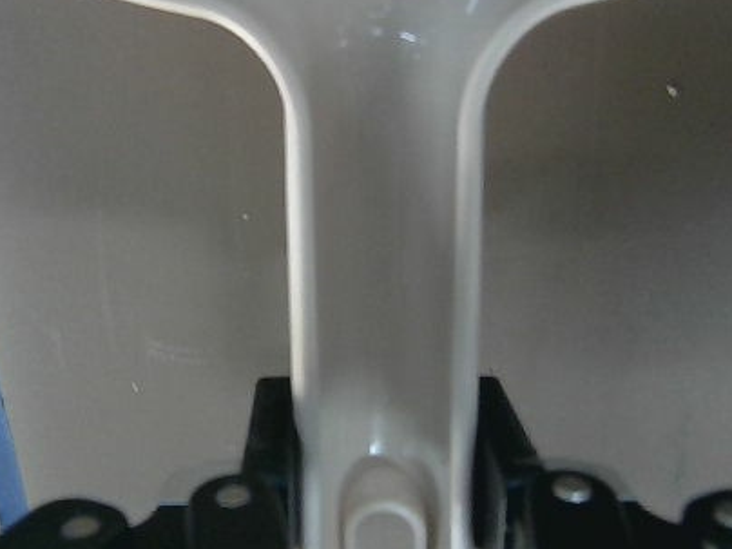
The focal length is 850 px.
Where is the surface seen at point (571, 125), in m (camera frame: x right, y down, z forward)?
(0.047, -0.034, 0.197)

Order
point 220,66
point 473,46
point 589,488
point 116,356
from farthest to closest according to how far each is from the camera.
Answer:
point 116,356 → point 220,66 → point 473,46 → point 589,488

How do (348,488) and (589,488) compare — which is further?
(348,488)

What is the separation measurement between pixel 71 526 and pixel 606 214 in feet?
0.480

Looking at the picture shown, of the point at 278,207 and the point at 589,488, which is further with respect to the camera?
the point at 278,207

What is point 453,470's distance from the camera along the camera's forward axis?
15.4 centimetres

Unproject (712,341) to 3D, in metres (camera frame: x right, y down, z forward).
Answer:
(0.088, 0.017, 0.221)

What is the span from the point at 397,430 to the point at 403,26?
0.239 feet

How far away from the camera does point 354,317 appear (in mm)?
156

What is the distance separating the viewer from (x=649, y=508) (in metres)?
0.243

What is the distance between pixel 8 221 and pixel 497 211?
0.392 feet

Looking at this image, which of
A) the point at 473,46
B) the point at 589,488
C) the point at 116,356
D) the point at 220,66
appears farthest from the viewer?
the point at 116,356

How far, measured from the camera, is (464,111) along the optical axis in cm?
14.4

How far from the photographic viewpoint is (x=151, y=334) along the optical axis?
8.55 inches

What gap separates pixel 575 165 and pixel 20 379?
15.2cm

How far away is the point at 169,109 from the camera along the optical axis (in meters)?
0.193

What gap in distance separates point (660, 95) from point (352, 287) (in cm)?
9.0

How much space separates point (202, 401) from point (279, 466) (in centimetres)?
11.0

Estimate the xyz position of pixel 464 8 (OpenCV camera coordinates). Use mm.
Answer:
(17, -45, 141)

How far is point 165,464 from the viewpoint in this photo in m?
0.234

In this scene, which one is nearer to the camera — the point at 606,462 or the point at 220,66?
the point at 220,66

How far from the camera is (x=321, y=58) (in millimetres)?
145

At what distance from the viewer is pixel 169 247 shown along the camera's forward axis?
207 millimetres
